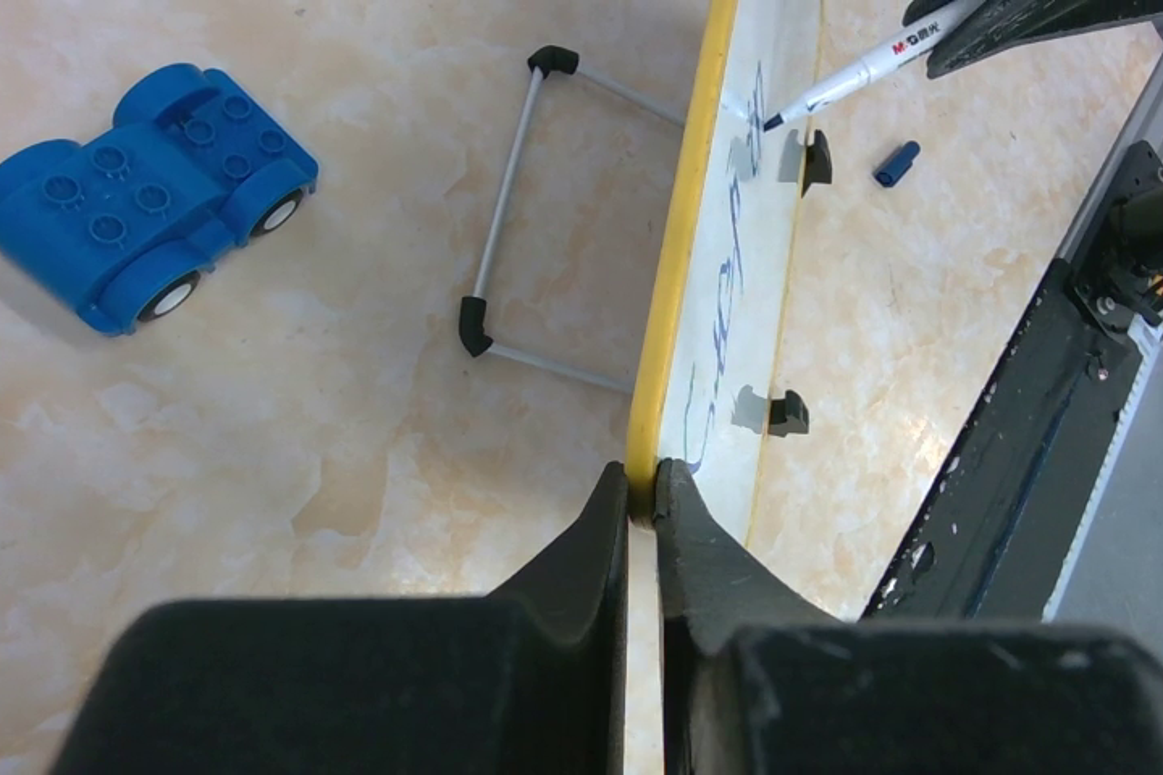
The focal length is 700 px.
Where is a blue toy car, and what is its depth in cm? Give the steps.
Position in the image: (118, 213)
Edges: (35, 277), (256, 104)
Size in pixels = √((256 - 35)² + (277 - 104)²) = 281 px
Real size ≈ 9.3 cm
Distance = focal length · real size / size in pixels = 700 · 9.3 / 281 = 23.2 cm
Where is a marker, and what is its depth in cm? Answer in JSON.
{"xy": [918, 39], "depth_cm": 21.5}
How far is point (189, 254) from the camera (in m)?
0.24
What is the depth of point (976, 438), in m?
0.45
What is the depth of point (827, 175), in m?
0.39
